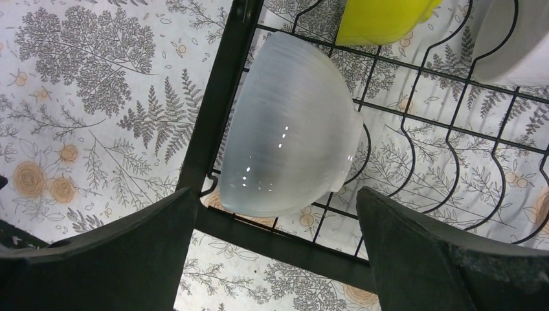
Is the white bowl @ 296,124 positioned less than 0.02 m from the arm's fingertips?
no
